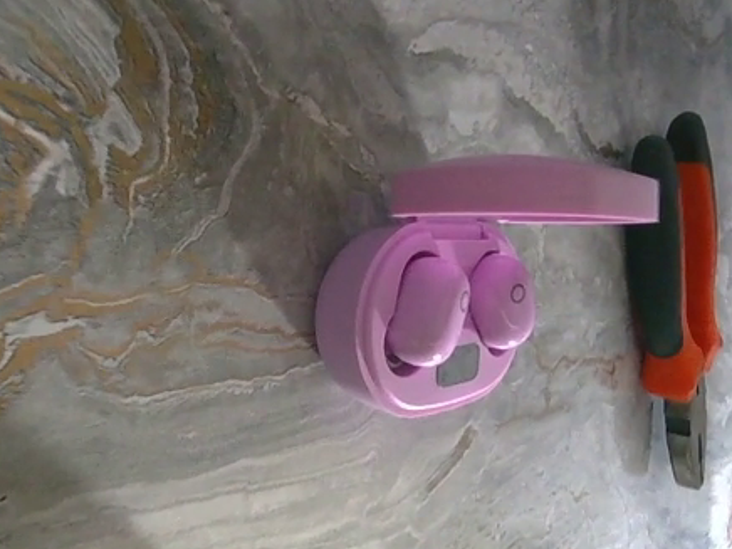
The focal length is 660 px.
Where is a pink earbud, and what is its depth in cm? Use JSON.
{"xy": [435, 292], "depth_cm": 12.5}
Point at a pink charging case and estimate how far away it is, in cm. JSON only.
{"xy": [450, 205], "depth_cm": 10.9}
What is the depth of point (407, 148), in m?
0.149
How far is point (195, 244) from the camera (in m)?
0.113
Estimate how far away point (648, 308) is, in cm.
24.7
